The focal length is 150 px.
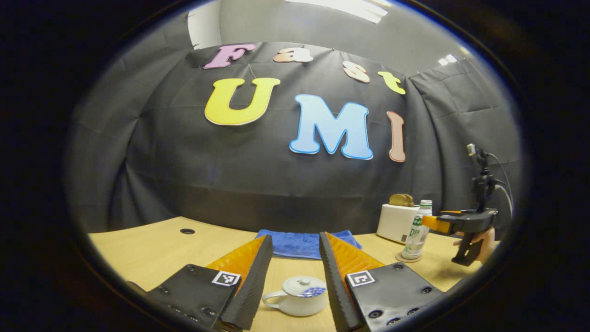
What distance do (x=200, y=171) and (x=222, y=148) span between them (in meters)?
0.145

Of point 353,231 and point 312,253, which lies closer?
point 312,253

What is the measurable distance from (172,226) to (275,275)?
18.41 inches

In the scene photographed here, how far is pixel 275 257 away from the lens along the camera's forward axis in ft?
1.184

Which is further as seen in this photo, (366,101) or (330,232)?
(366,101)

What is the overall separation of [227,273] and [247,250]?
0.044 metres

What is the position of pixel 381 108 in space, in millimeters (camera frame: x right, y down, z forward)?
(504, -387, 728)

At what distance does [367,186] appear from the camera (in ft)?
2.041

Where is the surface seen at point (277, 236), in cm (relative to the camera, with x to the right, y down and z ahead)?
(-6.3, 27.8, 47.6)

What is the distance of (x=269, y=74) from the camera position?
2.266ft

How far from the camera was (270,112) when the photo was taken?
2.100 ft

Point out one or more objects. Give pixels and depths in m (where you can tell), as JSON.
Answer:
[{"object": "blue towel", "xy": [303, 243], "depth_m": 0.427}, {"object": "table", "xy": [147, 247]}, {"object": "white teapot", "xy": [298, 295]}, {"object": "bottle", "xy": [417, 230]}]

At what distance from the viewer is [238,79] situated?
658mm

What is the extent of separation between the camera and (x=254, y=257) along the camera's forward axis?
0.304 ft

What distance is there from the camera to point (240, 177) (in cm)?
57.6

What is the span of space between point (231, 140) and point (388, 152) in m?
0.755

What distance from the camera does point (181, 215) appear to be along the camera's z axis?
546mm

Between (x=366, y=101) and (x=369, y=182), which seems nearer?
(x=369, y=182)
